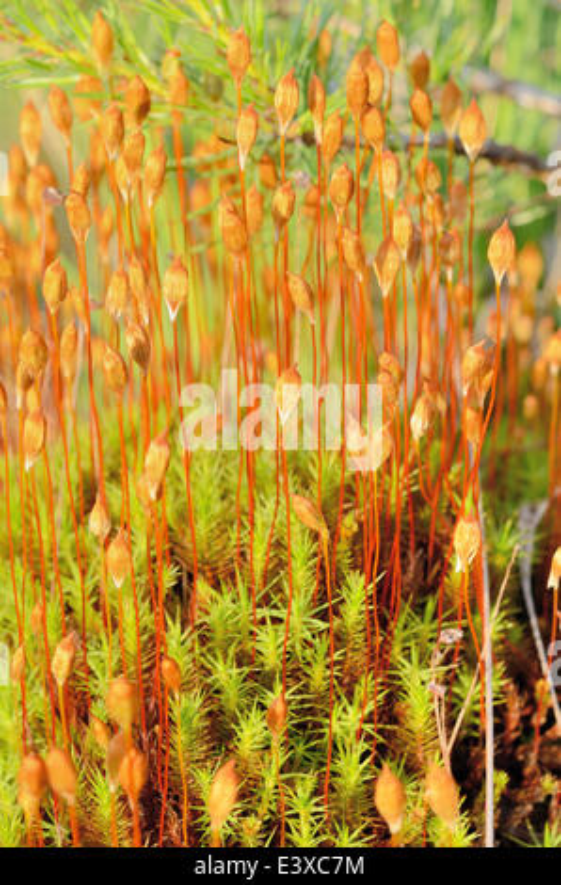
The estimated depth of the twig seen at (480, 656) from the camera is 5.6 inches.
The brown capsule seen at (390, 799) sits 4.8 inches from the camera.
